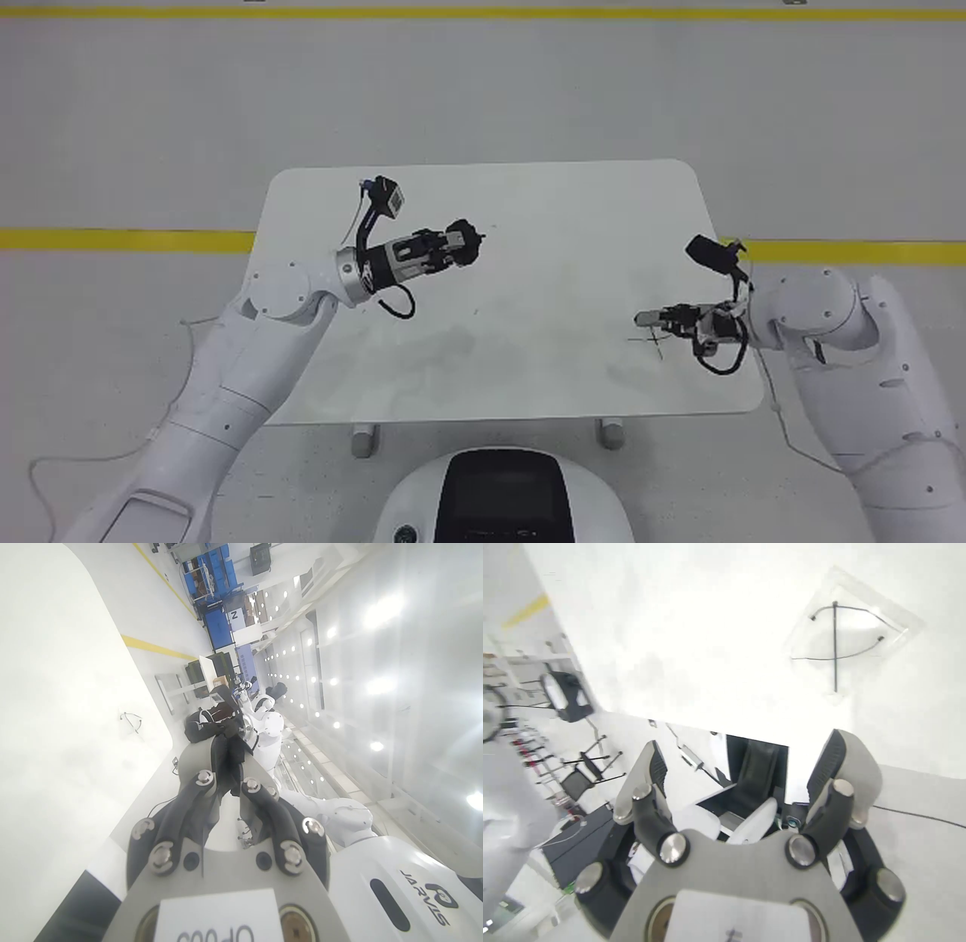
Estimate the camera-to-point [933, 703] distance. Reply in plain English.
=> The distance from the camera to point [933, 703] is 0.177 m.
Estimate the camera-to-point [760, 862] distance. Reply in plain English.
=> The distance from the camera to point [760, 862] is 0.054 m.
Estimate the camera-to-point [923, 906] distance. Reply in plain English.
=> The distance from the camera to point [923, 906] is 1.017 m.
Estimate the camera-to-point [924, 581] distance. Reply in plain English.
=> The distance from the camera to point [924, 581] is 0.149 m.
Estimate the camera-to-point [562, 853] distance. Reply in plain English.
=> The distance from the camera to point [562, 853] is 3.522 m.
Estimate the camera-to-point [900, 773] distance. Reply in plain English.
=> The distance from the camera to point [900, 773] is 0.814 m.
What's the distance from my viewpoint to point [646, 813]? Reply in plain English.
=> From the lens, point [646, 813] is about 0.070 m away.
